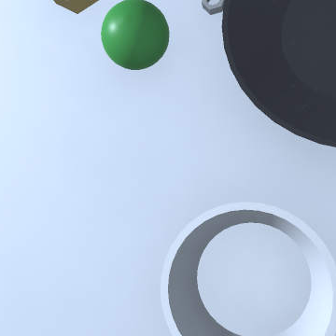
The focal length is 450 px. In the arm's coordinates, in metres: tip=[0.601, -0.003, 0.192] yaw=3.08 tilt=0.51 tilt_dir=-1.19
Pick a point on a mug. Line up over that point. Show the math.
Mug: pixel (250, 276)
Spot straight below the gripper: (234, 287)
Offset right in the picture ≈ 0.009 m
Offset up in the picture ≈ 0.006 m
Picture right, in the arm's axes = (cos(yaw), sin(yaw)) = (cos(3.08), sin(3.08)) = (-0.998, 0.062)
Picture up, in the arm's axes = (-sin(yaw), cos(yaw)) = (-0.062, -0.998)
Move = offset right · picture right + offset up · picture up = 0.009 · (-0.998, 0.062) + 0.006 · (-0.062, -0.998) = (-0.009, -0.005) m
New position = tip + move = (0.601, -0.003) + (-0.009, -0.005) = (0.592, -0.008) m
Length of the move = √((-0.009)² + (-0.005)²) = 0.010 m
Lined up before the move (within 0.02 m)? 0.010 < 0.02, so yes
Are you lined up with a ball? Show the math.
Ball: pixel (134, 34)
Spot straight below the gripper: (234, 287)
Offset right in the picture ≈ -0.045 m
Offset up in the picture ≈ 0.134 m
Picture right, in the arm's axes = (cos(yaw), sin(yaw)) = (cos(3.08), sin(3.08)) = (-0.998, 0.062)
Picture up, in the arm's axes = (-sin(yaw), cos(yaw)) = (-0.062, -0.998)
Move = offset right · picture right + offset up · picture up = -0.045 · (-0.998, 0.062) + 0.134 · (-0.062, -0.998) = (0.037, -0.137) m
New position = tip + move = (0.601, -0.003) + (0.037, -0.137) = (0.638, -0.140) m
Length of the move = √(0.037² + (-0.137)²) = 0.142 m
Lined up (within 0.02 m)? 0.142 ≥ 0.02, so no
